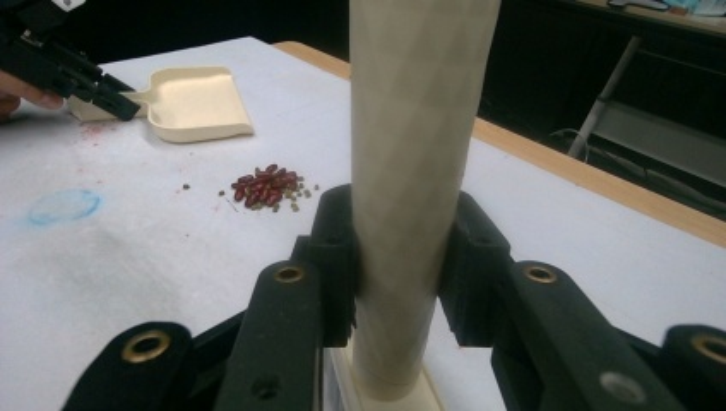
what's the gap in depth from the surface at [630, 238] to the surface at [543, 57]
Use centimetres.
Approximately 132.6cm.

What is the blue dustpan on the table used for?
The dustpan is cream, not blue; it's for collecting sweepings.

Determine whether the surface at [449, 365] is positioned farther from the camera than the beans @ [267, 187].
no

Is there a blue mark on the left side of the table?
Yes, there is a faint blue ring-shaped mark there.

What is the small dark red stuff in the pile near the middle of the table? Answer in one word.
Beans

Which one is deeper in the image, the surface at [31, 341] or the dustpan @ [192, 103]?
The dustpan @ [192, 103] is farther.

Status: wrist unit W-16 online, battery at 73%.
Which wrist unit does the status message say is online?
W-16

